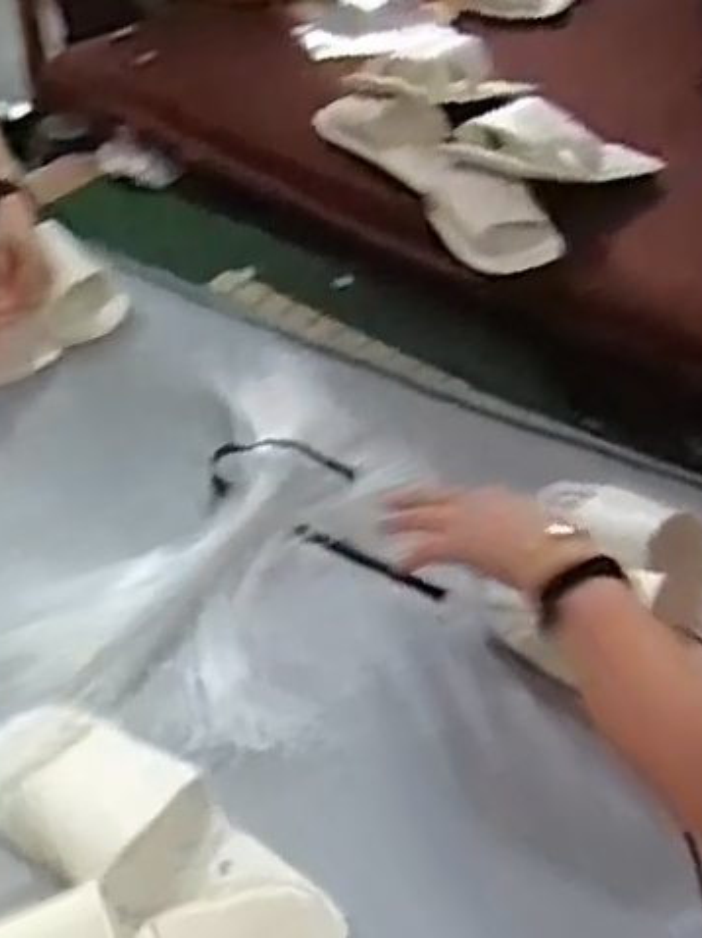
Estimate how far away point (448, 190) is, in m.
1.148
